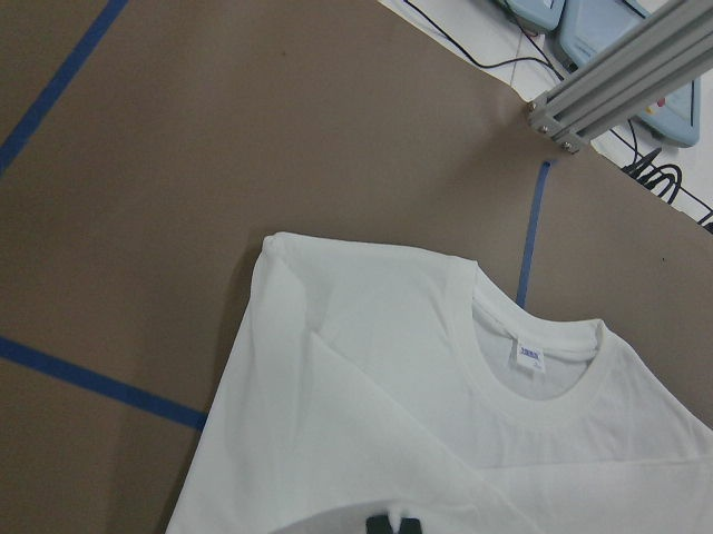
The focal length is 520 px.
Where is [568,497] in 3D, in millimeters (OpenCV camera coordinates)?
(172, 185, 420)

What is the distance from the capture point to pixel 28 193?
1.028 ft

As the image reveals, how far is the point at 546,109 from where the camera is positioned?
1.681ft

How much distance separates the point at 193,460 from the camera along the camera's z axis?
311 mm

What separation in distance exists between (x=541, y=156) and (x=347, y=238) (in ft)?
0.832

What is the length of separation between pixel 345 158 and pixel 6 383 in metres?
0.278

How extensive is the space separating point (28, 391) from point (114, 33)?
24.9 cm

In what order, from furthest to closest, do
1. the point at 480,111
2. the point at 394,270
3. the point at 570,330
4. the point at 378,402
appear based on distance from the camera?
the point at 480,111 → the point at 570,330 → the point at 394,270 → the point at 378,402

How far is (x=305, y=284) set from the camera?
14.54 inches

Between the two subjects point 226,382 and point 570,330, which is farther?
point 570,330

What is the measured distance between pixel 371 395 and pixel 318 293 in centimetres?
8.1

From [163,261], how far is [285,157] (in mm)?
125

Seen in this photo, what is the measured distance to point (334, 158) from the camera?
420 millimetres

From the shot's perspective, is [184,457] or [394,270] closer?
[184,457]

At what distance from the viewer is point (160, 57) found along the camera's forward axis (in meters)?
0.377

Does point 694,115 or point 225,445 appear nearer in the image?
point 225,445

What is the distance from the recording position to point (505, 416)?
16.25 inches

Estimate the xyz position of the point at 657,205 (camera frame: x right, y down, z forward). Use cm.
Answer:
(34.8, -7.5, 59.9)

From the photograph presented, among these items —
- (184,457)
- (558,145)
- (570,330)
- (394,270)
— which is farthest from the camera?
(558,145)

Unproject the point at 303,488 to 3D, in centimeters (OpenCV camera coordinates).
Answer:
(-3.3, 13.6, 32.0)

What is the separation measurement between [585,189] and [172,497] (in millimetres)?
480

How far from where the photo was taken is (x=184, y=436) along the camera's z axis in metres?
0.313

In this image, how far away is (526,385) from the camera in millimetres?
433
